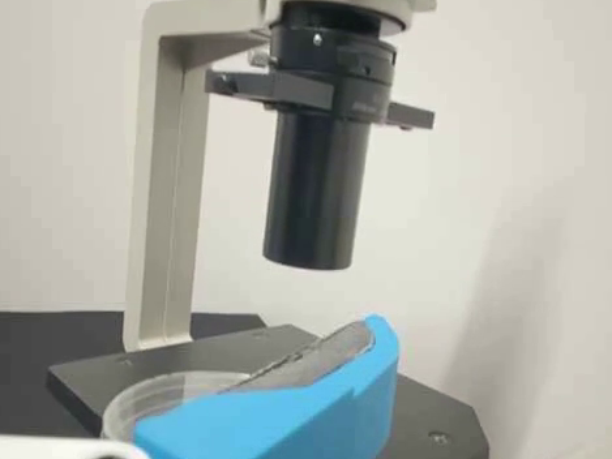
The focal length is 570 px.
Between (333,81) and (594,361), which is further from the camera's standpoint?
(594,361)

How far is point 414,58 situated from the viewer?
0.487 m

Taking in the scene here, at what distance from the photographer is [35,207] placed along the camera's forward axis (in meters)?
0.819

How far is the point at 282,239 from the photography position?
0.870 feet

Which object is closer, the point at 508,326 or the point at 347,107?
the point at 347,107

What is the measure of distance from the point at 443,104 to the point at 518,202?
10.4 centimetres

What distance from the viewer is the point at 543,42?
16.55 inches

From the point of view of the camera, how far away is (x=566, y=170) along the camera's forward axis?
40.4cm

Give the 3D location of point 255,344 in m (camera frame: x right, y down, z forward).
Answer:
(-0.032, 0.073, 0.357)

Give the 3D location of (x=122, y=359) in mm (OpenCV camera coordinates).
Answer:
(-103, 73, 319)

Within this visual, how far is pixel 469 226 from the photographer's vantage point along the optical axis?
45.1 cm

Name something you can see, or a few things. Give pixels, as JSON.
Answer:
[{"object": "dish", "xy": [158, 400]}]

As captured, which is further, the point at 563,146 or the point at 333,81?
the point at 563,146

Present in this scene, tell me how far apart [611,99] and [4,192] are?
755 mm

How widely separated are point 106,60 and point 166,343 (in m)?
0.559

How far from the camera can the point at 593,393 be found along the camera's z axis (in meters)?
0.382

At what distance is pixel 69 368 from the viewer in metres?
0.301

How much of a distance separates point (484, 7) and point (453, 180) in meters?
0.133
